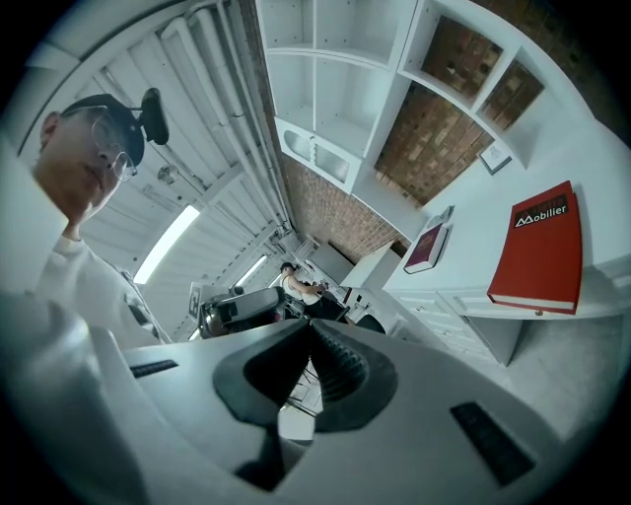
Depth estimate for pixel (378, 158), please. (in millimeters) Number only.
Answer: 894
Work out which of pixel (368, 250) and pixel (392, 117) is closer to the camera.
Answer: pixel (392, 117)
Estimate how far from the lens pixel (281, 112) is. (in millimeters) Number only.
Answer: 740
the depth at pixel (186, 287) (millimeters)? Number only.
Answer: 2463
So how far away from us is pixel (255, 161) in this picture (millimeters)? Number only.
Answer: 1601
What's the camera depth reading for pixel (261, 314) (millimeters)? Number only.
Answer: 199
